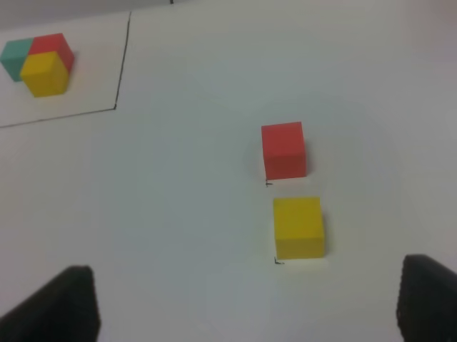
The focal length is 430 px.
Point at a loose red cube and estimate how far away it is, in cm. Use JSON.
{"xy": [285, 149], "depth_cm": 40.7}
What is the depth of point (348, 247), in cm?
37.3
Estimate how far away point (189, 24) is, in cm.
64.3
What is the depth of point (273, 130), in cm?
42.6
